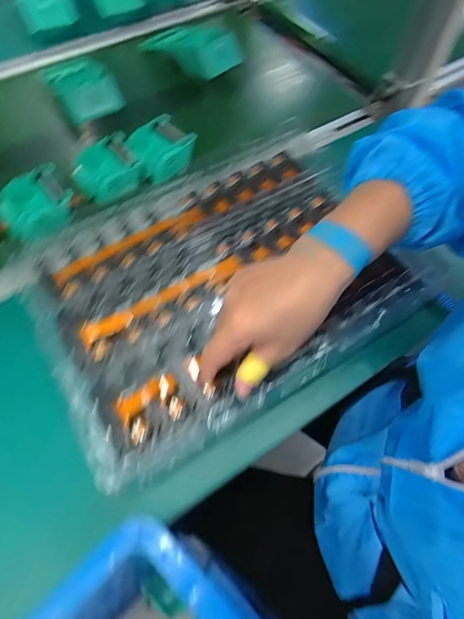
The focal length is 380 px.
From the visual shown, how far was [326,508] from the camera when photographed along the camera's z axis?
44.2 cm

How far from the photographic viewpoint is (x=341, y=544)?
41.2cm

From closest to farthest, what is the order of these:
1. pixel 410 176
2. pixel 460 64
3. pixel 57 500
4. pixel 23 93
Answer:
1. pixel 410 176
2. pixel 57 500
3. pixel 23 93
4. pixel 460 64

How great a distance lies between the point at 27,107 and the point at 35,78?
2.02 inches

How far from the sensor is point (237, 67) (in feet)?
2.334

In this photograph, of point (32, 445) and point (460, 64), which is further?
point (460, 64)

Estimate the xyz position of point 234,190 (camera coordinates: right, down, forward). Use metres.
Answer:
(0.003, -0.147, 0.464)

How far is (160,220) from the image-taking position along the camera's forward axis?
1.472 ft

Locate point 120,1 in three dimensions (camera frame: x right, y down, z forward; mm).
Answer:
(-245, -673, 822)

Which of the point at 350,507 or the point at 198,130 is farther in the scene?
the point at 198,130

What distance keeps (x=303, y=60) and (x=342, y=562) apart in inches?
38.55

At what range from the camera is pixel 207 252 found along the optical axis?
0.413 m

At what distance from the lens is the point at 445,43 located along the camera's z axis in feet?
1.919

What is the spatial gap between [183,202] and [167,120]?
18.0 centimetres

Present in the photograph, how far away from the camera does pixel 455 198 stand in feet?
0.933

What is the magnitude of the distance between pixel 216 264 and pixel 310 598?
437 millimetres

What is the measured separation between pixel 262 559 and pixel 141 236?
17.67 inches

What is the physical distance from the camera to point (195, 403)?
320 mm

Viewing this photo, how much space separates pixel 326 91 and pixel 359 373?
2.060 ft

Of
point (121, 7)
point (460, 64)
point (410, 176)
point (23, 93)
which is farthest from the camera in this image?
point (121, 7)

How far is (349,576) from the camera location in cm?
39.4

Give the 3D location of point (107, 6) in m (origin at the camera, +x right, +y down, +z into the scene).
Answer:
(-0.282, -0.687, 0.853)

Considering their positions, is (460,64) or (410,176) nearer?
(410,176)
